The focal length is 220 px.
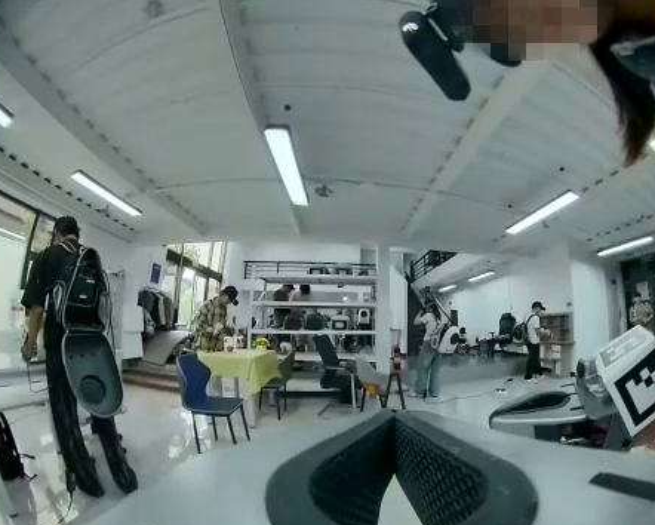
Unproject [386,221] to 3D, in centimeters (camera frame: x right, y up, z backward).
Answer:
(96.8, 71.6, -376.4)

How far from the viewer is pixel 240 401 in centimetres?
172.2

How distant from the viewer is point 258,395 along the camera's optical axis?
273.7 centimetres

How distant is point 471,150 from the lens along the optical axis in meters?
1.77

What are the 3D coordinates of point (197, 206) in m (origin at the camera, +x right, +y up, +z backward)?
(-2.044, 0.903, -3.524)

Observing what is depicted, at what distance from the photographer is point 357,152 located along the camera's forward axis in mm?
2319

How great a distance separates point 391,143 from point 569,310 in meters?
4.32

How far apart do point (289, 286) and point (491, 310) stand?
4.66 m

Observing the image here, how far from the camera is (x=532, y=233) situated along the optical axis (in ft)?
10.20

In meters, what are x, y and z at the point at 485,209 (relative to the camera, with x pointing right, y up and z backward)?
(2.305, 0.901, -2.860)

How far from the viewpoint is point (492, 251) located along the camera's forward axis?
3746mm

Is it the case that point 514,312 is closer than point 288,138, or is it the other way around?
point 288,138

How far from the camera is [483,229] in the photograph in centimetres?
340.6

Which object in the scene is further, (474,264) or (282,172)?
(474,264)

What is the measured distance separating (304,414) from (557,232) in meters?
5.18

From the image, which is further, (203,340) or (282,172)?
(203,340)

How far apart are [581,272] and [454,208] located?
10.443ft

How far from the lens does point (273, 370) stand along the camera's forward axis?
2573 millimetres

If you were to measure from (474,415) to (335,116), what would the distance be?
3.39 metres

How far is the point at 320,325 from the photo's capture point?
3.24 m

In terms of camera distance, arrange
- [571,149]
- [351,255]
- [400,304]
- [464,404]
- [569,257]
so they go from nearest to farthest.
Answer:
[571,149] < [464,404] < [569,257] < [400,304] < [351,255]

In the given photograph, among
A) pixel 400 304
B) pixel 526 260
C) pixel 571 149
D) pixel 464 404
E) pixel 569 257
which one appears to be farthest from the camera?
pixel 400 304

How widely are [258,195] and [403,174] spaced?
1937mm
